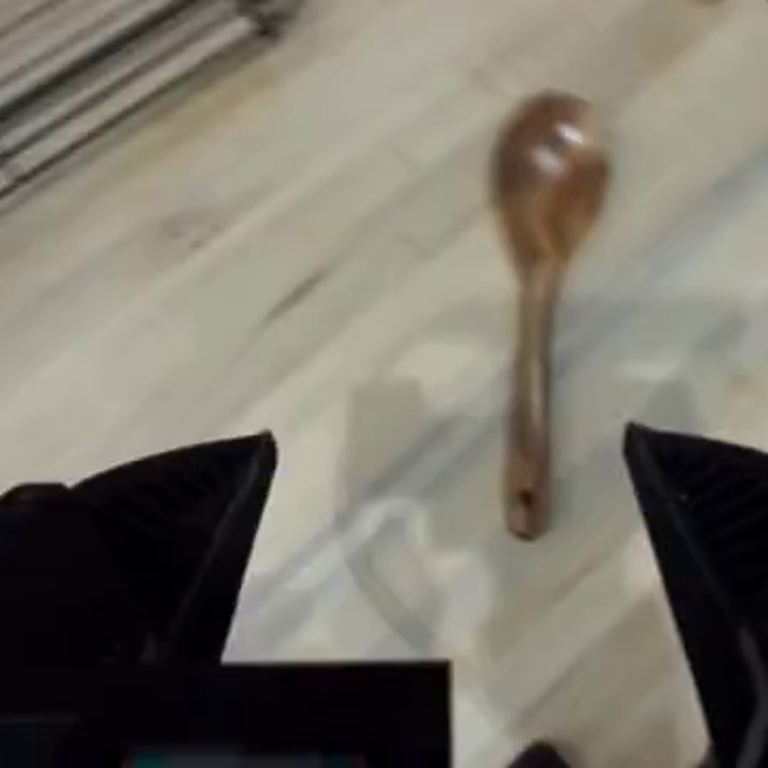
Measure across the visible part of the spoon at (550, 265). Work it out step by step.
Actual size ≈ 23.7 cm
Edges: (550, 92), (550, 513)
Apparent size = 513 − 92 = 421 px
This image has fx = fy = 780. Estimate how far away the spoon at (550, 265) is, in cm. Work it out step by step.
Depth = focal length × actual size ÷ apparent size = 780 × 23.7 ÷ 421 = 43.9 cm
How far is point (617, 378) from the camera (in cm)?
45.0
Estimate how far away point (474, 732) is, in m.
0.42
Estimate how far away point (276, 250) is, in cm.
45.4
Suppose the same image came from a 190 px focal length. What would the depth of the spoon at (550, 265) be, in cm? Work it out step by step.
Depth = focal length × actual size ÷ apparent size = 190 × 23.7 ÷ 421 = 10.7 cm
